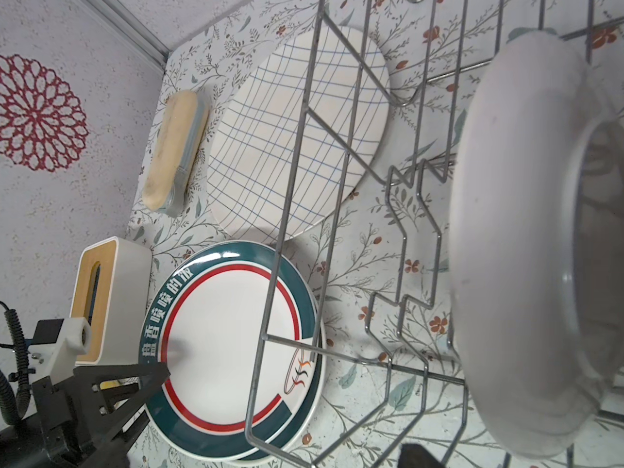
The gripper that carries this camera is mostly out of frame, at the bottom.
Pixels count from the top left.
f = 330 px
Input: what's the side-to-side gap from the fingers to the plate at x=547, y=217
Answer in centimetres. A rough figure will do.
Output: right 10
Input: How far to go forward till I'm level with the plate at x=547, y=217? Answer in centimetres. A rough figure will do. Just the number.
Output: 4
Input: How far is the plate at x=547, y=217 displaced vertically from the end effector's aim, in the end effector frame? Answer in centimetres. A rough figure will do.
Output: up 6
